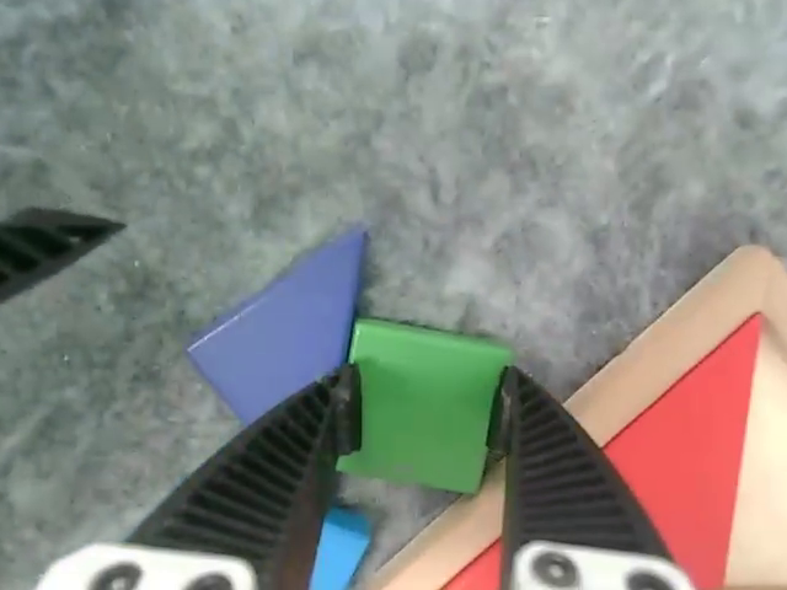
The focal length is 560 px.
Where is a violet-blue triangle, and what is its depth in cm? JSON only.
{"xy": [289, 333], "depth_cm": 12.2}
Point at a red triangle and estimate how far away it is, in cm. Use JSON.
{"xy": [670, 456], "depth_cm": 12.9}
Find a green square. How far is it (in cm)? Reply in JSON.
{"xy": [424, 419], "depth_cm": 12.5}
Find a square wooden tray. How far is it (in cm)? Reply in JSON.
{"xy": [689, 333], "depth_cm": 12.4}
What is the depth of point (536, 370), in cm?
13.3
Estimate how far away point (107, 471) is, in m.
0.133
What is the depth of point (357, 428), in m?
0.119
